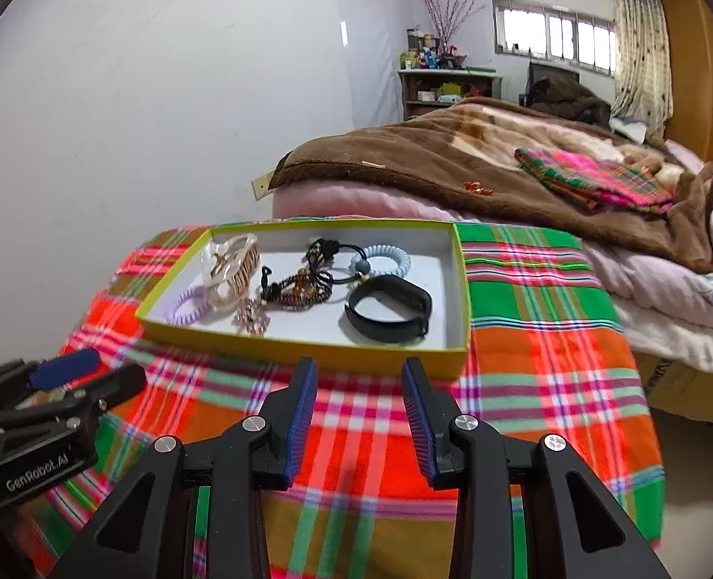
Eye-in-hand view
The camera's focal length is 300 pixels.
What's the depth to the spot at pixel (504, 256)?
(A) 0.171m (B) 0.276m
B
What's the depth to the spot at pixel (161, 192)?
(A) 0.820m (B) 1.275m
A
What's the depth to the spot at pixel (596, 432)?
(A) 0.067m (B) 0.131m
B
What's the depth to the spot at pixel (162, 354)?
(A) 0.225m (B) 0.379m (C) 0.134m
A
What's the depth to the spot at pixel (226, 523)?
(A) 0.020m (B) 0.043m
B
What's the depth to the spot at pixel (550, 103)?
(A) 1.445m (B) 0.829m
A
